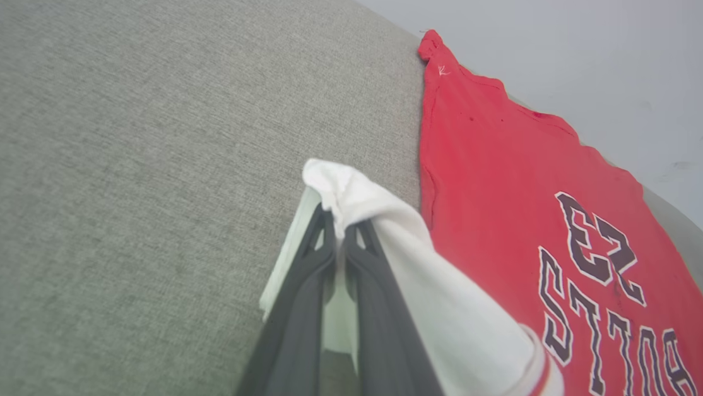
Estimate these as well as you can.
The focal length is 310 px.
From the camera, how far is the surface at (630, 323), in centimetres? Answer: 22.1
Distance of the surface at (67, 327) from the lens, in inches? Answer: 4.0
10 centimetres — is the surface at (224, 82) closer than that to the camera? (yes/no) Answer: No
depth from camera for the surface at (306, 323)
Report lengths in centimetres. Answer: 6.3
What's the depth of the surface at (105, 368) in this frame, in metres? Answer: 0.101
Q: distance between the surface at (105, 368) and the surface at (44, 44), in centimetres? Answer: 15.7
